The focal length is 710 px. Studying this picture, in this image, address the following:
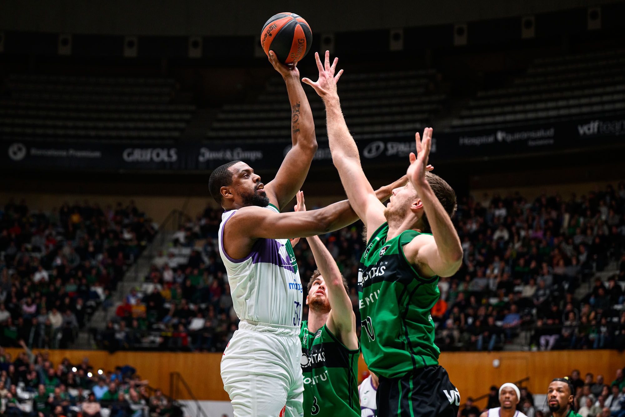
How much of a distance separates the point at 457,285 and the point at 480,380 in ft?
9.46

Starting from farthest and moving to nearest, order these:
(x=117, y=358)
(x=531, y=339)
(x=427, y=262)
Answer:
1. (x=117, y=358)
2. (x=531, y=339)
3. (x=427, y=262)

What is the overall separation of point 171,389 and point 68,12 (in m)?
17.2

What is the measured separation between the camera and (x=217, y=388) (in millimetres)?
19219

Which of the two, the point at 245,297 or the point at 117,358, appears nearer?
the point at 245,297

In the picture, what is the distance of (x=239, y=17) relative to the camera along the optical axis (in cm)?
2900

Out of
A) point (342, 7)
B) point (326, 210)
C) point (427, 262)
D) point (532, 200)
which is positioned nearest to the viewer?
point (427, 262)

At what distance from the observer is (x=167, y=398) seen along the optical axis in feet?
59.7

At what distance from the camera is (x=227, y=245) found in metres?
4.74

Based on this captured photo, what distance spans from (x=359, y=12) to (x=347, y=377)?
24652mm

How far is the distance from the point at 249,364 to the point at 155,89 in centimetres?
2549

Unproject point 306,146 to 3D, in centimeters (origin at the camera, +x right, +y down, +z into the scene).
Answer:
(-5, -47, 535)

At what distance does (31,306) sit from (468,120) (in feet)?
49.1

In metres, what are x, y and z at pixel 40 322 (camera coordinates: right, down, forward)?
(-7.70, 3.23, 19.97)

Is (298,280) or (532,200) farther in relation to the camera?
(532,200)

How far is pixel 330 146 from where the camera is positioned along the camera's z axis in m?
4.65

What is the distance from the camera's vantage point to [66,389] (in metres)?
17.2

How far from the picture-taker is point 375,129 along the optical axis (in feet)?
82.2

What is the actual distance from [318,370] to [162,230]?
2142 cm

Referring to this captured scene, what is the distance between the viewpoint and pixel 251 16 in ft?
95.0

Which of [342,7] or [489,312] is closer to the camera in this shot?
[489,312]

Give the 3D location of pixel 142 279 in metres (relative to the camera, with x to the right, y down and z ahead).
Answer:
(-5.62, 2.35, 23.36)

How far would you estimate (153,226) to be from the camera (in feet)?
84.6
